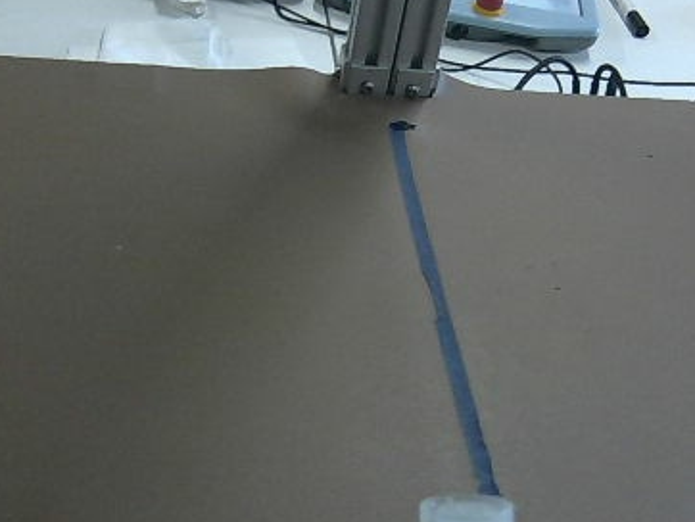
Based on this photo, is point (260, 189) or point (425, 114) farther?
point (425, 114)

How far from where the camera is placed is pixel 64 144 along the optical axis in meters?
0.548

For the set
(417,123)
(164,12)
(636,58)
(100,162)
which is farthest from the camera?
(636,58)

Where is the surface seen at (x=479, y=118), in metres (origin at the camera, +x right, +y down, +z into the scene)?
(0.094, -0.102, 0.633)

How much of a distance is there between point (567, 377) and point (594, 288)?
0.251 ft

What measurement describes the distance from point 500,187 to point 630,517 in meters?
0.243

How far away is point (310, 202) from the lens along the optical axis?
0.539 metres

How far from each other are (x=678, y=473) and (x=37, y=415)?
0.299 meters

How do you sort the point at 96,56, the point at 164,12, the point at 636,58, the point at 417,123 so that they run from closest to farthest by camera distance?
the point at 417,123, the point at 96,56, the point at 164,12, the point at 636,58

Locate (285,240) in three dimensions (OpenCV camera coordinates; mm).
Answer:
(-35, -12, 512)

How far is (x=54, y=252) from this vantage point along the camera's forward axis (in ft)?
1.575

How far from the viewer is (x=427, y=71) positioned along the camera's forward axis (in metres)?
0.617

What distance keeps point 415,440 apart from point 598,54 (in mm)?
662

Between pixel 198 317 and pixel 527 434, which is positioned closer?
pixel 527 434

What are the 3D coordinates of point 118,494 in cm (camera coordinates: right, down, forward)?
(-9.5, 9.7, 37.9)

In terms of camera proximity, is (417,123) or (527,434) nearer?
(527,434)

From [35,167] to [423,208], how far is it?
0.228 m

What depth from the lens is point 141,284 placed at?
18.52 inches

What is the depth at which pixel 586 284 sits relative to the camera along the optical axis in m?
0.516

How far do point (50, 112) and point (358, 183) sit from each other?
7.73 inches

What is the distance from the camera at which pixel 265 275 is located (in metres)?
0.488

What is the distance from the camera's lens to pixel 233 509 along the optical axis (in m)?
0.380

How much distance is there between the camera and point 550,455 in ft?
1.381
